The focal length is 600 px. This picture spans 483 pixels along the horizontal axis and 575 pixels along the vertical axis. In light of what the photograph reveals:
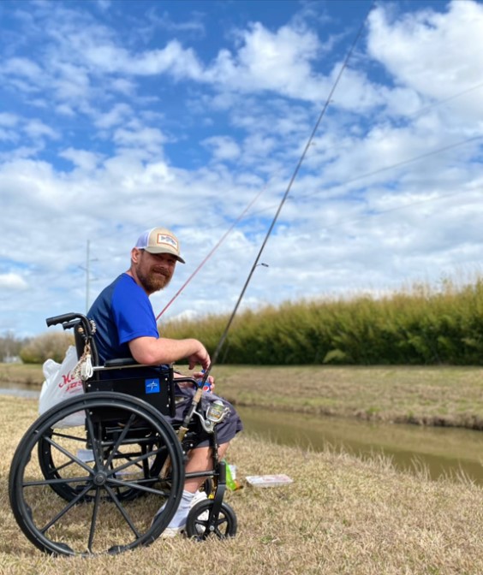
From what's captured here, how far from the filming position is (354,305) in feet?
55.8

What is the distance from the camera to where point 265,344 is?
1955 centimetres

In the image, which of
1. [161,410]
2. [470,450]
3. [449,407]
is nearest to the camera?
[161,410]

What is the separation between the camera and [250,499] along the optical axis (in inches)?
144

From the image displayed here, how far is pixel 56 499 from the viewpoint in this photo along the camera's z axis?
12.0 ft

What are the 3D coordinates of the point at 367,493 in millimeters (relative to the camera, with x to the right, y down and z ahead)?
(805, 1312, 3822)

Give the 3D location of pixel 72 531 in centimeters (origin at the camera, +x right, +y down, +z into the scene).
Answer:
(-87, 126, 309)

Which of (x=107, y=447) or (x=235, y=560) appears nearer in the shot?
(x=235, y=560)

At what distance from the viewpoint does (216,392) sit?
14.9 meters

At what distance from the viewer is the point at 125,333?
280 cm

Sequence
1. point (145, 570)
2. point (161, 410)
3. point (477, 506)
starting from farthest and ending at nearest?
point (477, 506) → point (161, 410) → point (145, 570)

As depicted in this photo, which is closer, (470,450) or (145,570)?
(145,570)

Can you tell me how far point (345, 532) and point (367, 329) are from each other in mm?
13195

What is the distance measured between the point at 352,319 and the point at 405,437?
8.21 meters

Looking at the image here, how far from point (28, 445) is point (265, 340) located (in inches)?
671

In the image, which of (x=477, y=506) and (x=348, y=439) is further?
(x=348, y=439)

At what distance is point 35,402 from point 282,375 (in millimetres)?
7285

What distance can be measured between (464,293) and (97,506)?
1349 cm

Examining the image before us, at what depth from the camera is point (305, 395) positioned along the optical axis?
518 inches

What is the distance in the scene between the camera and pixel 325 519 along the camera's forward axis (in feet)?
10.5

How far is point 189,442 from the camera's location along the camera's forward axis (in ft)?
9.98

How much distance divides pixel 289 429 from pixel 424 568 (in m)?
6.81

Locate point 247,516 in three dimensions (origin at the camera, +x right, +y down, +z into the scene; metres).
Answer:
(0.03, 1.25, 3.28)
